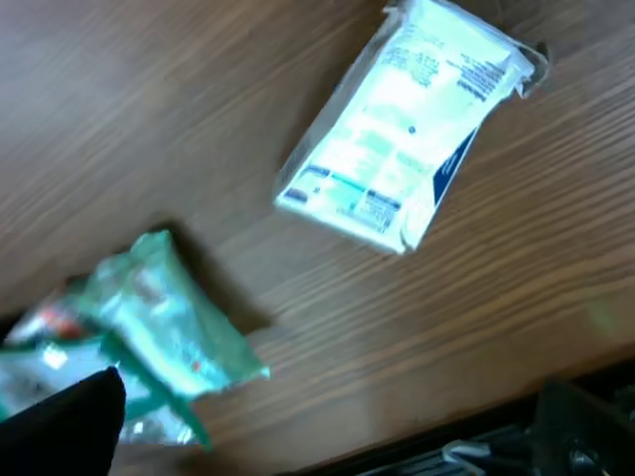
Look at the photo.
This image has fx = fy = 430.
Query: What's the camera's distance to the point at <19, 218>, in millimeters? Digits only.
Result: 252
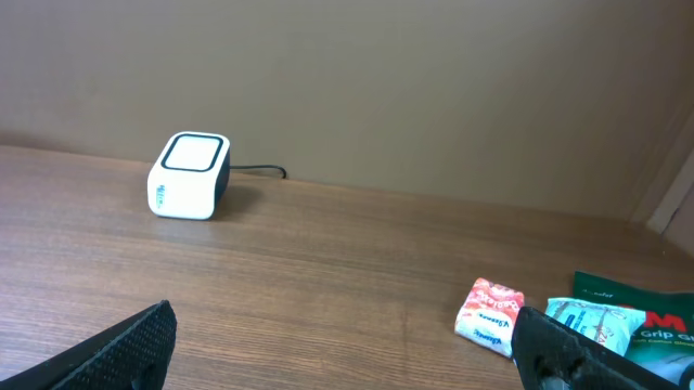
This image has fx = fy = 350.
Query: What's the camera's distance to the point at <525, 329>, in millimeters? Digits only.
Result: 88
